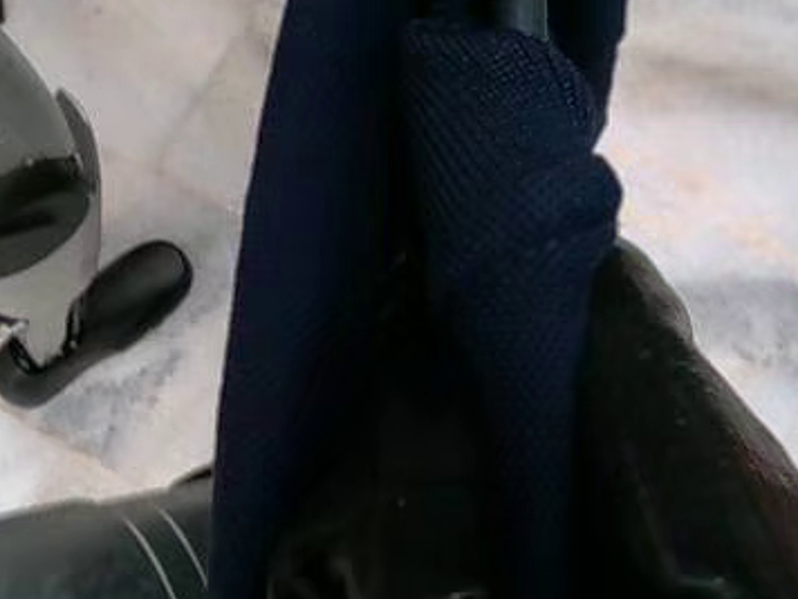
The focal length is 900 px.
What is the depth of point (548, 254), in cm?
6.4
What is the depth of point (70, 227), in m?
0.446
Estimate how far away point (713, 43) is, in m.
0.795
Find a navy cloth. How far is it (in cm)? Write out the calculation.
Location: (449, 128)
Edges: (246, 216), (593, 269)
Size in pixels = √((593 - 246)² + (269 - 216)²) = 351 px
True size ≈ 2.8 cm
Depth = focal length · true size / size in pixels = 900 · 2.8 / 351 = 7.2 cm
